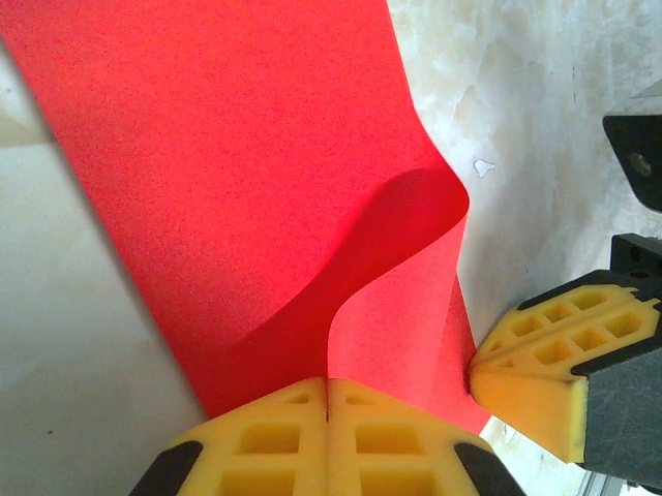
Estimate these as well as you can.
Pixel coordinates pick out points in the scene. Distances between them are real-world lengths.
Euclidean distance the point at <520, 84> to the point at <334, 54>: 11.4 cm.
the point at <26, 347> ↔ the point at <161, 85> distance: 5.1 cm.
depth margin the point at <520, 84> over the point at <161, 85>: 10.2 cm.
depth of the point at <334, 54>: 10.5 cm.
distance the point at <24, 467> to the point at <281, 309>: 5.4 cm.
